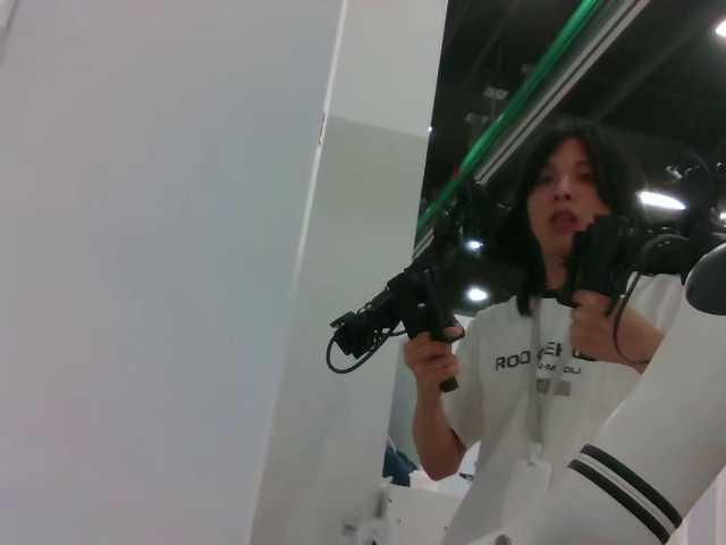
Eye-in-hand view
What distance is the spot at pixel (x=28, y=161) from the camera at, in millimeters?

767 mm.

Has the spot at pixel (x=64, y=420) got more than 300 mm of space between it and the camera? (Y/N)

Y.

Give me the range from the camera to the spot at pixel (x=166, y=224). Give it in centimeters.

78.5 cm.

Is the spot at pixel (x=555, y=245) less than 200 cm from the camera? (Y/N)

Y.

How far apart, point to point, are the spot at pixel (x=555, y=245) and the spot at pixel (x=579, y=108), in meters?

4.999 m.

